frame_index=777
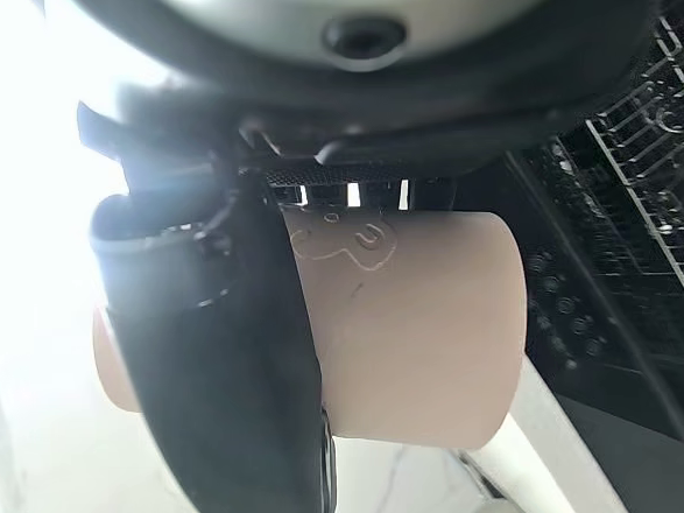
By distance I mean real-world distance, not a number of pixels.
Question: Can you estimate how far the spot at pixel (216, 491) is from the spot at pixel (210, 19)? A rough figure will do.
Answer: 3 in.

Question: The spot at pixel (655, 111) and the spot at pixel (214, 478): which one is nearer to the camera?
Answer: The spot at pixel (214, 478).

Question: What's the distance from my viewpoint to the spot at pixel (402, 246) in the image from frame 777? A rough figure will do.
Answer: 4 in.

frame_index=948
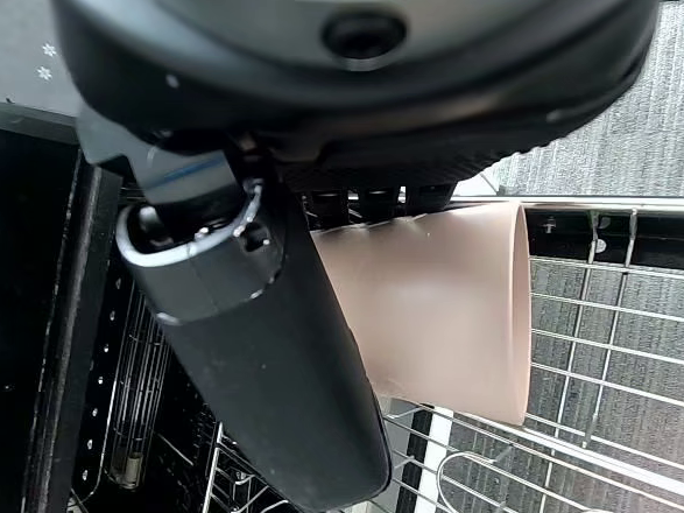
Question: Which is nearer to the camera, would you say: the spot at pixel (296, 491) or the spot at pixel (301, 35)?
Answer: The spot at pixel (301, 35).

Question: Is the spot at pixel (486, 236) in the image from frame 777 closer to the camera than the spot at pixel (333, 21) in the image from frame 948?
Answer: No.

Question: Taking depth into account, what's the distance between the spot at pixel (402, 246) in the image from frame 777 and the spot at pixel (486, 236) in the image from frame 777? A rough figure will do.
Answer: 1 in.

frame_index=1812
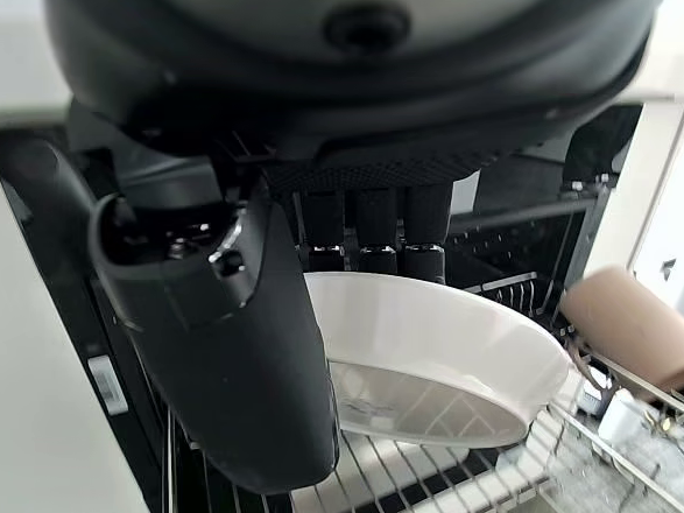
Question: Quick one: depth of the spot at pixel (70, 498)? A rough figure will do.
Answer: 11 in.

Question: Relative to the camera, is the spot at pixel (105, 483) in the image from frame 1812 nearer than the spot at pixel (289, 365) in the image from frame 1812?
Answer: No.

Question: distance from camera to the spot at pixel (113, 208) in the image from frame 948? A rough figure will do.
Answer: 6 in.

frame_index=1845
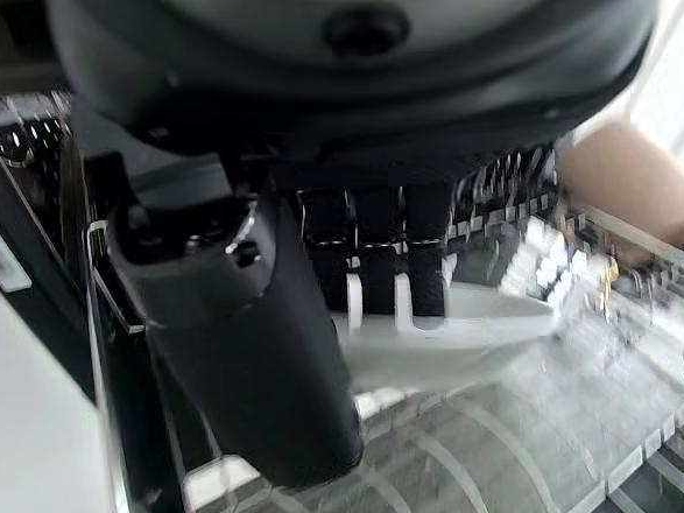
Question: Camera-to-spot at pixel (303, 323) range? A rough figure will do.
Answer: 3 in.

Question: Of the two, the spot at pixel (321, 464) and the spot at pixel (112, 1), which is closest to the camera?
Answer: The spot at pixel (112, 1).

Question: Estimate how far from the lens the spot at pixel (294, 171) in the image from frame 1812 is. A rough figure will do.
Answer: 3 in.

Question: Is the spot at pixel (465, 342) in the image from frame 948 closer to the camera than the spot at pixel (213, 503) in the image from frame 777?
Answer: No.

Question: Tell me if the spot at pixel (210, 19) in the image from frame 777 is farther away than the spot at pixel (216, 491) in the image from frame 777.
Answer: No.

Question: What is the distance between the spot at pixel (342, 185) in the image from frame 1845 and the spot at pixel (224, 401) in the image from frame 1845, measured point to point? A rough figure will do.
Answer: 2 in.

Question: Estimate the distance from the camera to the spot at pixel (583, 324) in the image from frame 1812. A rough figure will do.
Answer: 13 in.

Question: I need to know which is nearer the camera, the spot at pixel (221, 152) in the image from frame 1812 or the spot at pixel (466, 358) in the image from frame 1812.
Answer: The spot at pixel (221, 152) in the image from frame 1812.

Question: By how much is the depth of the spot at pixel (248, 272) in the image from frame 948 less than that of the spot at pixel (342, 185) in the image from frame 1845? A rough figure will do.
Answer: 1 in.

